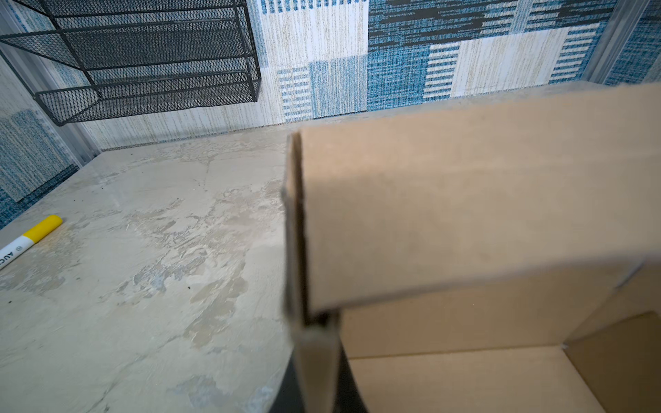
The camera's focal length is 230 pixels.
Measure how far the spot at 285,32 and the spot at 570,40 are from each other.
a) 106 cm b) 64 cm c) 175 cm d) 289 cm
b
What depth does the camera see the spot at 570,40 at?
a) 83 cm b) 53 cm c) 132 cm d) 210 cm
b
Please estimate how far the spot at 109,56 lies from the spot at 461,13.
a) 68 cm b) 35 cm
a
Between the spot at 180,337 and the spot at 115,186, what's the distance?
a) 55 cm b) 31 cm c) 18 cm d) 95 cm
b
